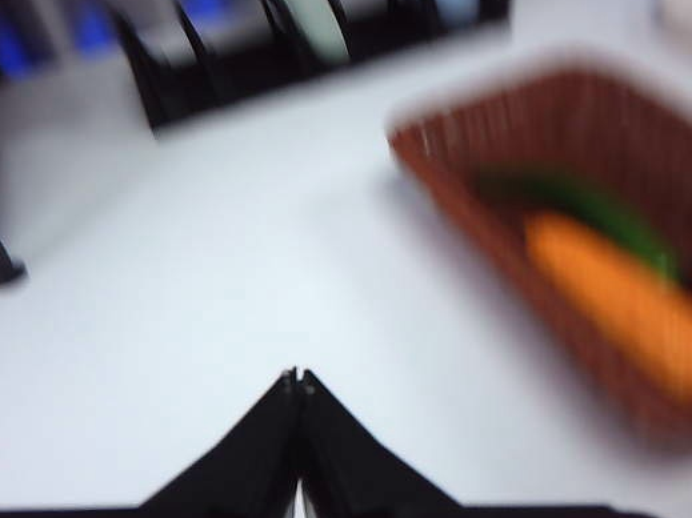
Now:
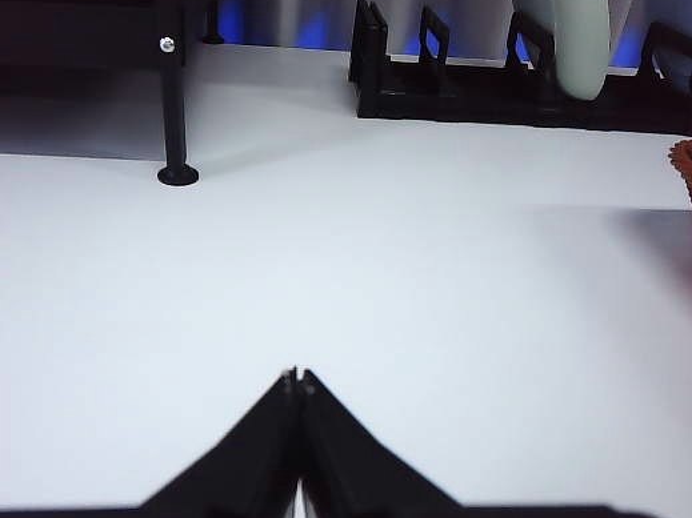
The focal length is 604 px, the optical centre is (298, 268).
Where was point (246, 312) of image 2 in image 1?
[98, 396]
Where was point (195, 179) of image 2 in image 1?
[24, 272]
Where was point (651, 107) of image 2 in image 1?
[396, 39]
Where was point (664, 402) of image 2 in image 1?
[406, 356]
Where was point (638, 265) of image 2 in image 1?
[389, 228]
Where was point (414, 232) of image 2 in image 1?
[217, 259]
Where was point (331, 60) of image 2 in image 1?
[115, 62]
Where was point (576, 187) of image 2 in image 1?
[342, 156]
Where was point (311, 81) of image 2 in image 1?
[101, 105]
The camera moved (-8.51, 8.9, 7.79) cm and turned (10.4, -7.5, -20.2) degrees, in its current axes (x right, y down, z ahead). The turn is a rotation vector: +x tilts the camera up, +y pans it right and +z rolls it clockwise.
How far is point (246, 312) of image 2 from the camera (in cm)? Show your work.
Same point in image 1: (98, 396)
Lens distortion: small
Corrected for the turn = (98, 396) rotated by (-10.4, 7.5, 20.2) degrees = (124, 441)
Disparity in y = 441 - 312 = 129 px
Pixels from centre = 441 - 268 = 173 px
Depth = (focal length * move down - pixels from centre * move ahead) / disparity = (604 * 8.9 - 173 * 7.79) / 129 = (5375.6 - 1347.67) / 129 = 4027.93 / 129 = 31.2 cm
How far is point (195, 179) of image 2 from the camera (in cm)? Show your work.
Same point in image 1: (24, 272)
Lens distortion: small
Corrected for the turn = (24, 272) rotated by (-10.4, 7.5, 20.2) degrees = (108, 300)
Disparity in y = 300 - 179 = 121 px
Pixels from centre = 300 - 268 = 32 px
Depth = (focal length * move down - pixels from centre * move ahead) / disparity = (604 * 8.9 - 32 * 7.79) / 121 = (5375.6 - 249.28) / 121 = 5126.32 / 121 = 42.4 cm
